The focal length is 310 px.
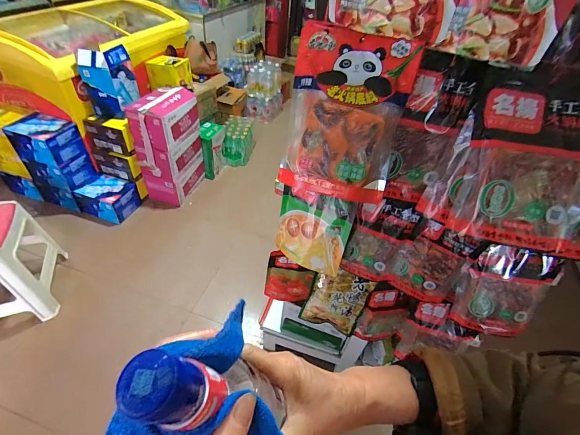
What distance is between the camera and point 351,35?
0.479m

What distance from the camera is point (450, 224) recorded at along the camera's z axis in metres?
0.494

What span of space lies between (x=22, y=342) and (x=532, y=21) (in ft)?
5.913

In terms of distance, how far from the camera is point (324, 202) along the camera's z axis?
27.34 inches

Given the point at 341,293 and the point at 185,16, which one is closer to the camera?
the point at 341,293

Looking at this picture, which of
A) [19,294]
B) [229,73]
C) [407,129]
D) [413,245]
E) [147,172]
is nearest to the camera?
[407,129]

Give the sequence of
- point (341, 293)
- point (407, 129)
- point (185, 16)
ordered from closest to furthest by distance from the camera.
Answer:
point (407, 129)
point (341, 293)
point (185, 16)

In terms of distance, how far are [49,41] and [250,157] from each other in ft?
4.510

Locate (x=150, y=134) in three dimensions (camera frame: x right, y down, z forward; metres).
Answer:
(-0.739, -0.439, 1.630)

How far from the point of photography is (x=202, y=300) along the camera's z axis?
1.544 m

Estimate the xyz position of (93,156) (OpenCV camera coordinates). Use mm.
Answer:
(-1125, -347, 1758)

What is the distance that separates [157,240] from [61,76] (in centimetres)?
92.9

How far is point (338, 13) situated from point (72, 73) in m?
1.643

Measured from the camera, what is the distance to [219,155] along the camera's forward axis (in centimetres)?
213.2

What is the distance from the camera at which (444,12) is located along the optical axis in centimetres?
40.9

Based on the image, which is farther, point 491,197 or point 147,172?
point 147,172

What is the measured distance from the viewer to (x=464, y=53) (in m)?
0.424

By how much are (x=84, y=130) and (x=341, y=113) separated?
5.615ft

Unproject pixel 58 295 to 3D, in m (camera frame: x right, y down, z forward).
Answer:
(-1.046, 0.354, 1.389)

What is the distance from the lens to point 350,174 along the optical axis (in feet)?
1.601

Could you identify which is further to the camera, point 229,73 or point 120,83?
point 229,73

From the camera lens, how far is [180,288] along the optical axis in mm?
1563

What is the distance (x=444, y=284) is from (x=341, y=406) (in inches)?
20.51
